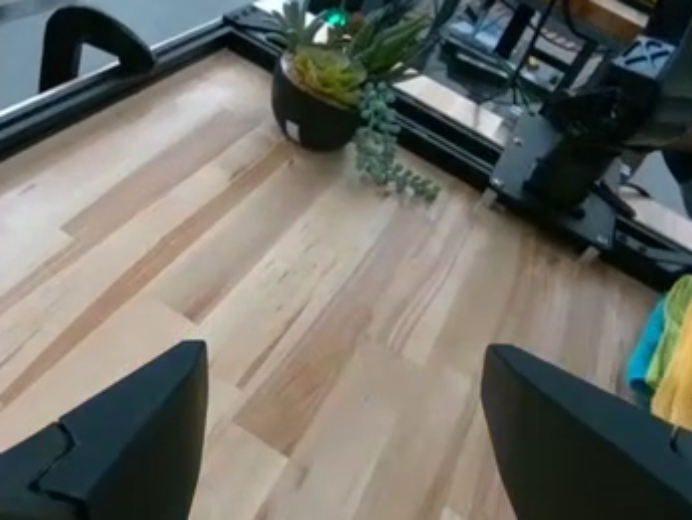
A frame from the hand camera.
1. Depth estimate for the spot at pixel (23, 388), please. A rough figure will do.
0.32 metres.
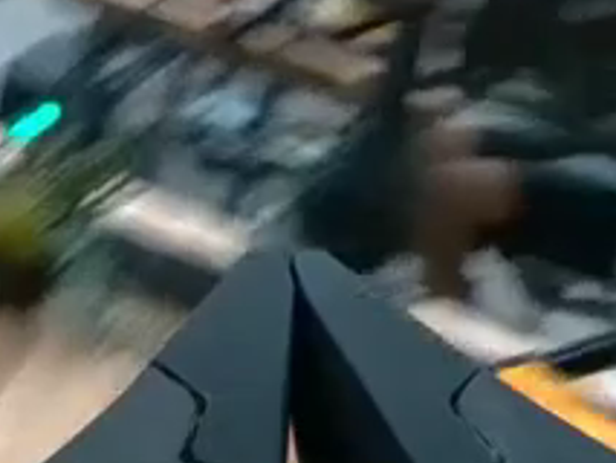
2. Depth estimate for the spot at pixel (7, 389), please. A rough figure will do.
0.58 metres.
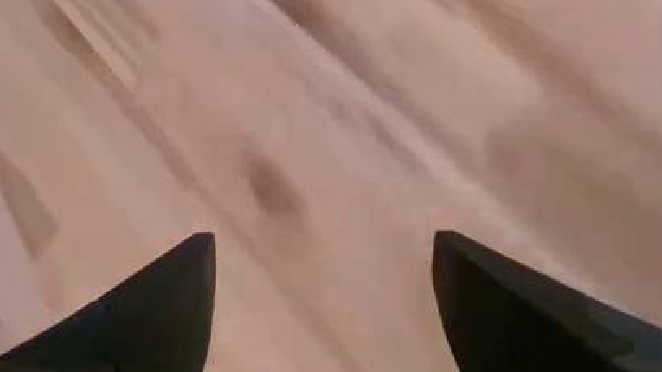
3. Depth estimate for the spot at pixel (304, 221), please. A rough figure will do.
0.24 metres.
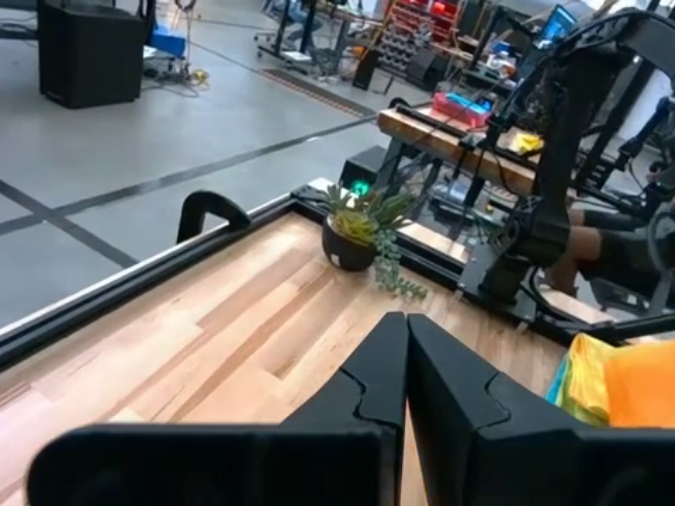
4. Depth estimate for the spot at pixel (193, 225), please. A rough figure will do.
0.66 metres.
